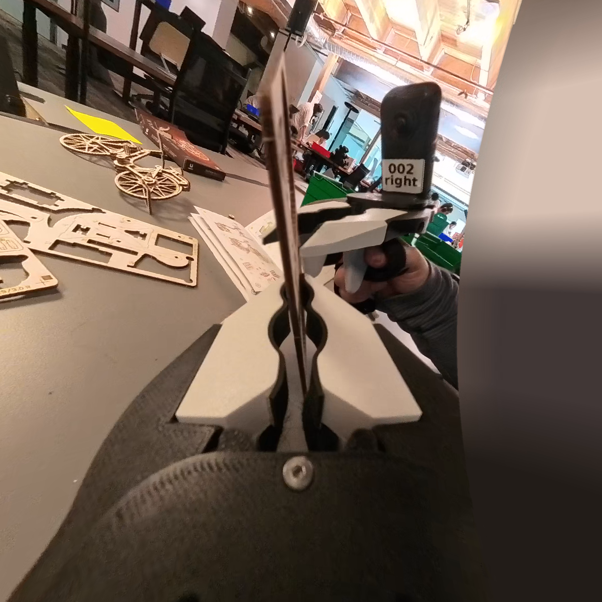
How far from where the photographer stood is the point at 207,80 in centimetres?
173.8

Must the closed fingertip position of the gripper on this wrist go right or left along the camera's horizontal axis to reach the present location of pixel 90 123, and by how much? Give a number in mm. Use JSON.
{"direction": "left", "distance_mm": 340}

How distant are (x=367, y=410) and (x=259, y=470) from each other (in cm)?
3.0

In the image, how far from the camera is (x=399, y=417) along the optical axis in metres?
0.064

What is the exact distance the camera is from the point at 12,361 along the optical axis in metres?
0.124

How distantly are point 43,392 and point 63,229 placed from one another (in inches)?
5.77

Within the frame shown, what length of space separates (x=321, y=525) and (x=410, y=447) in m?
0.027

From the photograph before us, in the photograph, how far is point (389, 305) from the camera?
25.9 centimetres

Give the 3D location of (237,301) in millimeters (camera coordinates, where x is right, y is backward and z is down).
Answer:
(-63, -250, 0)

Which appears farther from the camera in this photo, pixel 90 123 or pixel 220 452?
pixel 90 123

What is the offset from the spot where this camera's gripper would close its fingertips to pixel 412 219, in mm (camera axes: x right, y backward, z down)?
(77, -23, -42)

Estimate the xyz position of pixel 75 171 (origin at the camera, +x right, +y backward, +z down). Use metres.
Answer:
(-0.251, -0.281, -0.144)

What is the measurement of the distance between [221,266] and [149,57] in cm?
346.5

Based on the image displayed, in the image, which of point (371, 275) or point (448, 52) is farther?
point (448, 52)

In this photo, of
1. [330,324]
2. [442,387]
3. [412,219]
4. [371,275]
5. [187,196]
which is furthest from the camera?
[187,196]

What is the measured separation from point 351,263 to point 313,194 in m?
0.525

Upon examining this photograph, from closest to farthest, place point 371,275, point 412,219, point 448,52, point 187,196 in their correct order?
point 412,219 < point 371,275 < point 187,196 < point 448,52

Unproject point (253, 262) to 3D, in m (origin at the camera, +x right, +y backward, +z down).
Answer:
(-0.056, -0.296, -0.045)

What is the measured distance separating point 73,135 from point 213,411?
0.457m

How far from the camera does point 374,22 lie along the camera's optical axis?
4.844m

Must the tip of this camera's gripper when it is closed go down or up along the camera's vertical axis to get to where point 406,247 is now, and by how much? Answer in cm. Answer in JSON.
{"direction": "up", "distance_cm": 3.2}

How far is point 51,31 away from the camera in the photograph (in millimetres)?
4058

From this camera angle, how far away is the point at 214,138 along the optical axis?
6.773ft

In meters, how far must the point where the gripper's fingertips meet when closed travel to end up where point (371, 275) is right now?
0.073

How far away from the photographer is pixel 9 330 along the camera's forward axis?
5.26 inches

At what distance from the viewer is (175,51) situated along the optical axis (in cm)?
202.3

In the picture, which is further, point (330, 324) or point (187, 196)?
point (187, 196)
